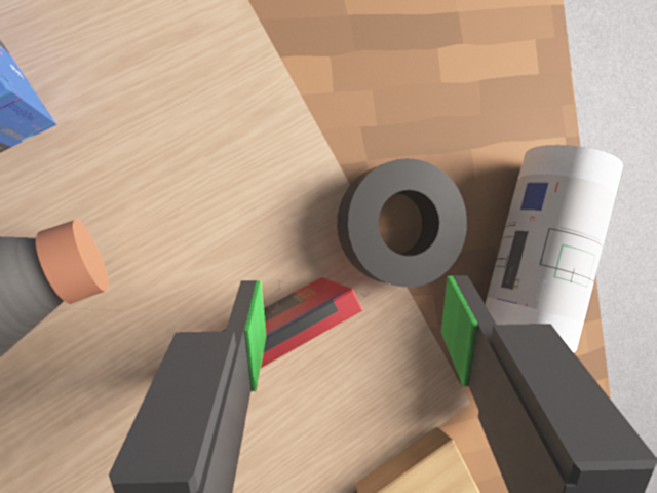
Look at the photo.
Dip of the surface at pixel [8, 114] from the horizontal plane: 90°
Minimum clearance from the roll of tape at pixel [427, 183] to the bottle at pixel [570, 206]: 2.3 cm
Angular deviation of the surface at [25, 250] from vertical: 43°
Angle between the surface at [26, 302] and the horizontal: 39°
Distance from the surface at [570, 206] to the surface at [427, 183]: 6.7 cm
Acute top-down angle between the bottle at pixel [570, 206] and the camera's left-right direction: 74°
